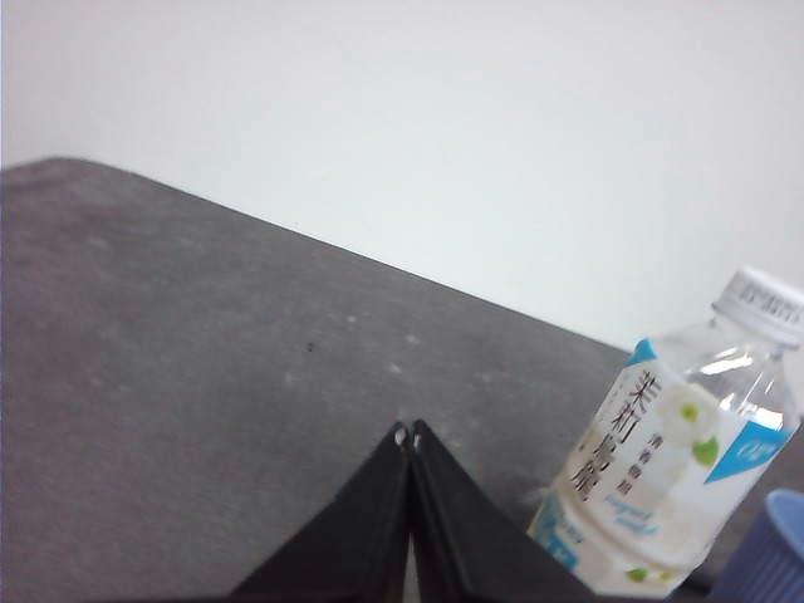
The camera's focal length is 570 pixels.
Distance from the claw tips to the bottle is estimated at 131 mm.
